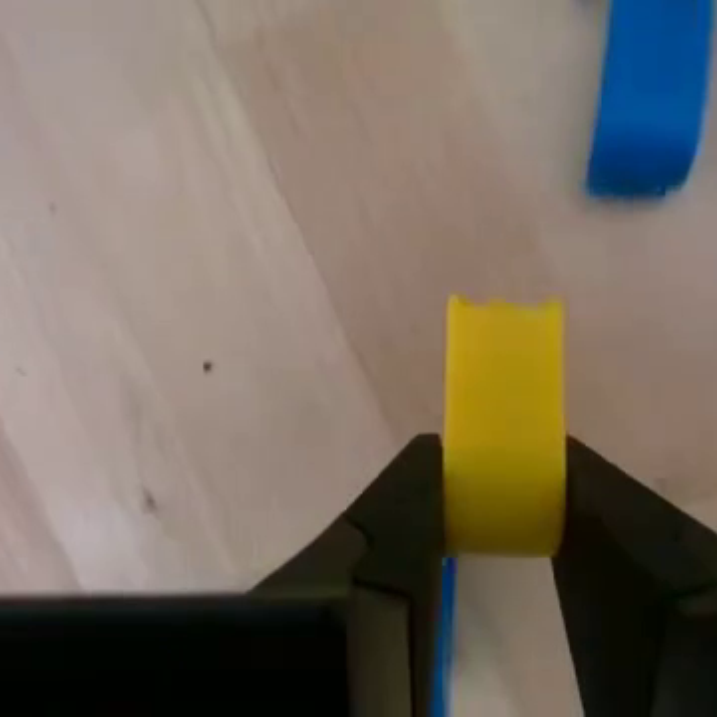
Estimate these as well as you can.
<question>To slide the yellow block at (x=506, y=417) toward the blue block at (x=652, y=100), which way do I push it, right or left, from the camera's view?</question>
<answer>Right.</answer>
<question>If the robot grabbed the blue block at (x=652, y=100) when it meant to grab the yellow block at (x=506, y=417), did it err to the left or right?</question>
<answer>Right.</answer>
